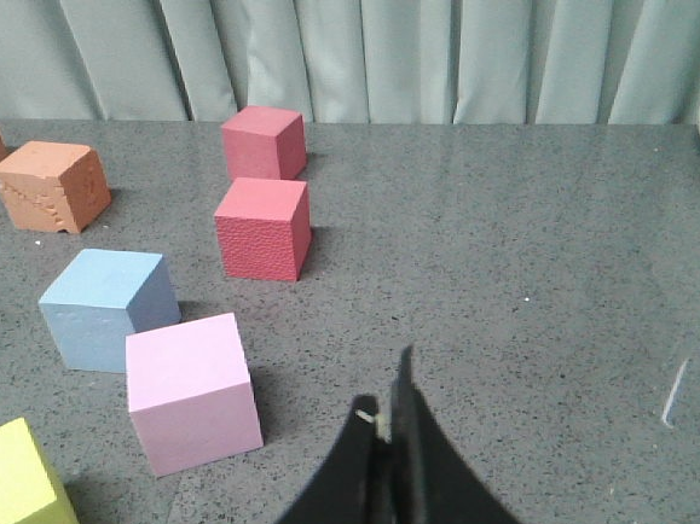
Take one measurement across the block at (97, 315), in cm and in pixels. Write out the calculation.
Physical size ≈ 9.1 cm
Edges: (59, 351), (162, 256)
Size in the image = sqrt((162 - 59)^2 + (351 - 256)^2) = 140 px
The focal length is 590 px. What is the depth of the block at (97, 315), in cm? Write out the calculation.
Depth = focal length * physical size / size in the image = 590 * 9.1 / 140 = 38.4 cm
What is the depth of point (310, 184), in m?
0.62
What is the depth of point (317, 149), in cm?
67.9
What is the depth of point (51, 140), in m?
0.69
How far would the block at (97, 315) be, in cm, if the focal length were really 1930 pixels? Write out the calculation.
Depth = focal length * physical size / size in the image = 1930 * 9.1 / 140 = 125.5 cm
